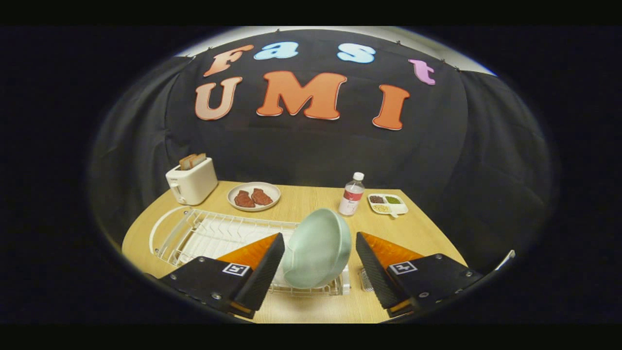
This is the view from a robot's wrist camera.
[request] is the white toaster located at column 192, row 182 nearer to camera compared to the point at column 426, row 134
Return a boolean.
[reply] True
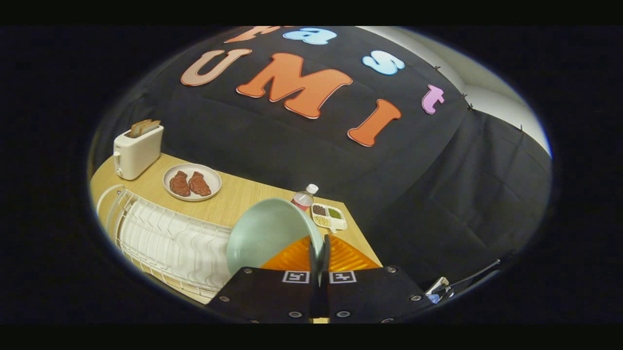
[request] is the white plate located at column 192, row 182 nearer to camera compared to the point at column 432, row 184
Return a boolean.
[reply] True
